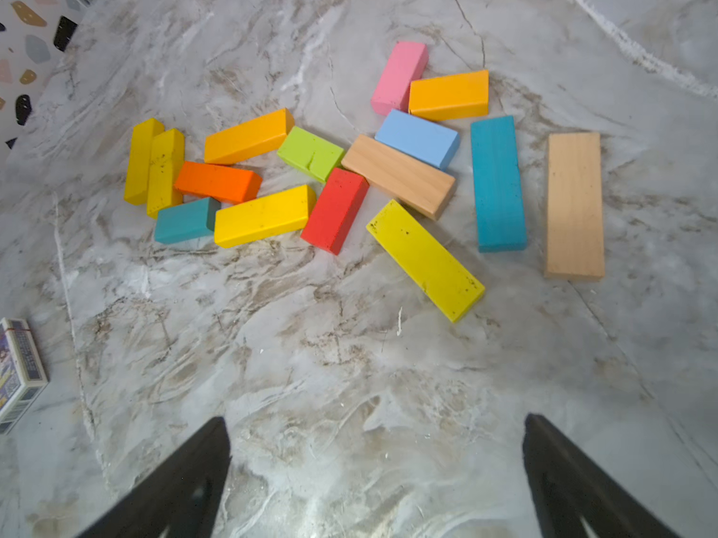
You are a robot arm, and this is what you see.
I need the length of the teal bar @ (497, 182). Measure in centimeters. Just the number. -> 9.0
The plain wood bar @ (574, 204): how long? Measure in centimeters. Just the number. -> 9.0
Width of the teal bar @ (497, 182) please. Measure in centimeters. Just the number. -> 2.9
What depth does the camera see the plain wood bar @ (574, 204) at? Measure in centimeters. Just the number. -> 19.4
